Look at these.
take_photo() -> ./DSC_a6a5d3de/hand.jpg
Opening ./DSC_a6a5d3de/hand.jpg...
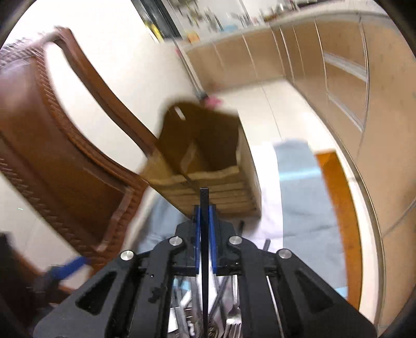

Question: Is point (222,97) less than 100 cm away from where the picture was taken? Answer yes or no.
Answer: No.

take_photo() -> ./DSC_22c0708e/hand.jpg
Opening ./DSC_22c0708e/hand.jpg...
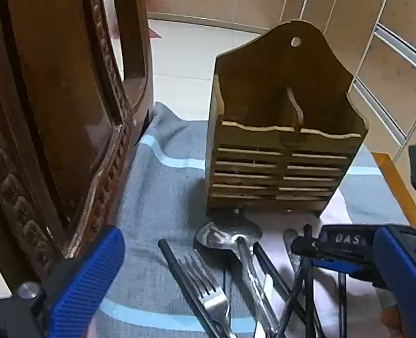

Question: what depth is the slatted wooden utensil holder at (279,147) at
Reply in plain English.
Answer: The camera is 25.7 cm from the slatted wooden utensil holder at (279,147).

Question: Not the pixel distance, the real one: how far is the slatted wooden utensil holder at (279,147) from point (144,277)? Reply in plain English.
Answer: About 17.0 cm.

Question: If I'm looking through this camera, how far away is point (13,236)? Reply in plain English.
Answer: About 11.9 cm.

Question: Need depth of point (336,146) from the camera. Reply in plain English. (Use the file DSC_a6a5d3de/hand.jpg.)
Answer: Roughly 71.6 cm from the viewpoint.

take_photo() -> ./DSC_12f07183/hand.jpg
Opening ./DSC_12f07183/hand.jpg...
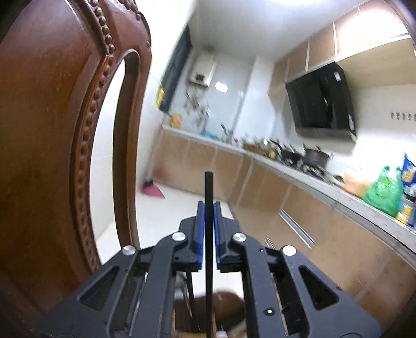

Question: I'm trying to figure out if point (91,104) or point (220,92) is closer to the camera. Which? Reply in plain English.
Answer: Point (91,104) is nearer.

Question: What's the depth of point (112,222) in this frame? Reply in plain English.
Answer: I'd estimate 106.7 cm.

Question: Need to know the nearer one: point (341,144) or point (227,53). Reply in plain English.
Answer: Point (341,144) is nearer.

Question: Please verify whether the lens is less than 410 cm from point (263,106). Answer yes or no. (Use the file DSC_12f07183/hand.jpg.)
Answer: Yes.

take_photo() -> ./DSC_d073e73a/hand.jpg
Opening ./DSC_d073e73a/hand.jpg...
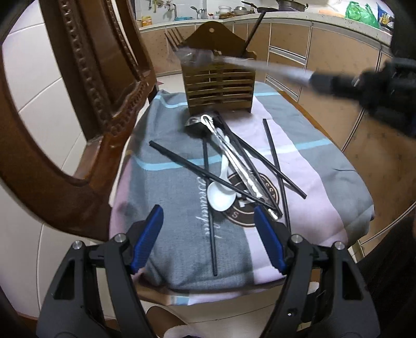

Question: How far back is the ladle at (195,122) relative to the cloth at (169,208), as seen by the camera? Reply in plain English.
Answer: Roughly 8.7 cm.

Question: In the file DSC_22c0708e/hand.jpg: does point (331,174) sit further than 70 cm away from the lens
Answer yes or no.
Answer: No.

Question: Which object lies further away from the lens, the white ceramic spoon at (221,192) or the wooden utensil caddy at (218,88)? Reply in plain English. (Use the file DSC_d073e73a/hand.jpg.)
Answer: The wooden utensil caddy is further away.

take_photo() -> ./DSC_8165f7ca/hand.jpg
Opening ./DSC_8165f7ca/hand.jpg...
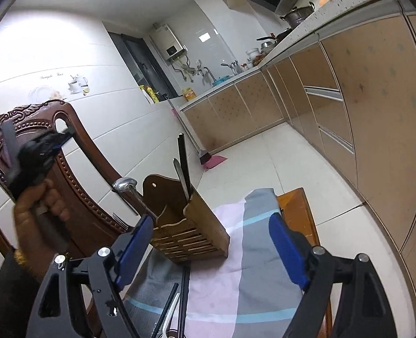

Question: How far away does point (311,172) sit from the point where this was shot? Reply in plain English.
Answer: It's about 100.5 cm away.

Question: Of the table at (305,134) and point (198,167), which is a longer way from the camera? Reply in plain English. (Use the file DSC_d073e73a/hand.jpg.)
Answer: The table at (305,134) is more distant.

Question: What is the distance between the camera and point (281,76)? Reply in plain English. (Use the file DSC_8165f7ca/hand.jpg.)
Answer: Approximately 112.6 cm.

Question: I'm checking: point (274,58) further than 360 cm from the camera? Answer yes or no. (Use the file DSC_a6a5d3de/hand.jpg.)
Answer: No.

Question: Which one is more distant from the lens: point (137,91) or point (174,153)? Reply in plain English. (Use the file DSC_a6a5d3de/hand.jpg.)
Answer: Point (137,91) is the farther one.

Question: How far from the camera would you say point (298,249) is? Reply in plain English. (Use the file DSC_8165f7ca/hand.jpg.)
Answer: That's 7.5 cm.

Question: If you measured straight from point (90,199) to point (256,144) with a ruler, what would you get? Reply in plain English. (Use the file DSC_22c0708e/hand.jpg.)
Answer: About 14.0 cm, straight-line.

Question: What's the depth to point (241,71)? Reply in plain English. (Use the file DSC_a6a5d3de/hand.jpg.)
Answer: 173.7 cm.

